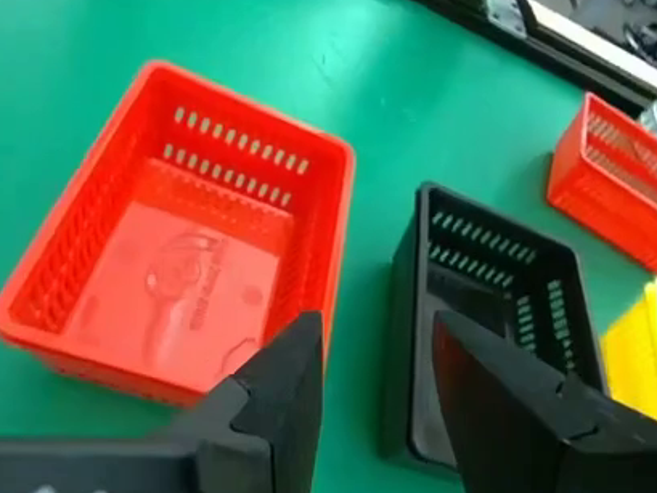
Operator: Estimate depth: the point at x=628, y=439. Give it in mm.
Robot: ~57 mm
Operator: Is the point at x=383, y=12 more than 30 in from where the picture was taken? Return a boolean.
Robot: False
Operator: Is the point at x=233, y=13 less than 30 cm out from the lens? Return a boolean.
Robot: False
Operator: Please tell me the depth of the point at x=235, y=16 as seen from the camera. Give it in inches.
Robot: ~15.9 in
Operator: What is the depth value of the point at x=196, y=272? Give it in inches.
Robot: ~10.5 in
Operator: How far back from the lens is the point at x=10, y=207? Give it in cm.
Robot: ~24.6 cm
